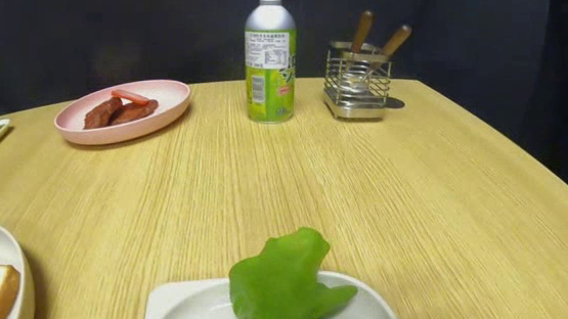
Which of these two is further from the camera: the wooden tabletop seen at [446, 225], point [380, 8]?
point [380, 8]

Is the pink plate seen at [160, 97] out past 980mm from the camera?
nope

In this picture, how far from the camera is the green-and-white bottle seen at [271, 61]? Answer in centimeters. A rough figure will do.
40

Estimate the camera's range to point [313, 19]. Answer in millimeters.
651

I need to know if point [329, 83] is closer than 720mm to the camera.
yep

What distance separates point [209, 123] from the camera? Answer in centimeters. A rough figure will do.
46

